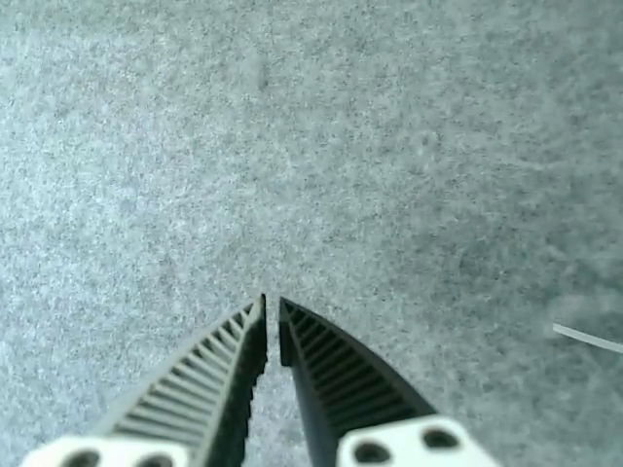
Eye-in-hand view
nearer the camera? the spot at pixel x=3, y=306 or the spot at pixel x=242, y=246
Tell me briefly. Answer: The spot at pixel x=242, y=246 is closer to the camera.
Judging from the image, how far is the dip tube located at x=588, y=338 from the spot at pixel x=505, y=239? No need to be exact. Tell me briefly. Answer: The distance is about 5 cm.
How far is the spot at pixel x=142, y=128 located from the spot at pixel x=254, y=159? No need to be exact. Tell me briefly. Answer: Close to 7 cm.
